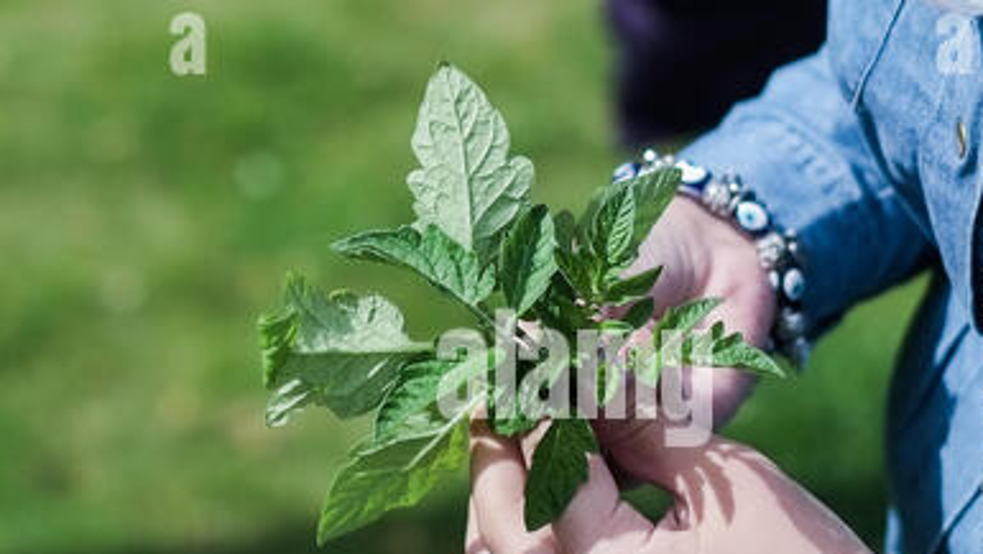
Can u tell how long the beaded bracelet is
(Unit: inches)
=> 2.8
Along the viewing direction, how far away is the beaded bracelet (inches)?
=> 27.2
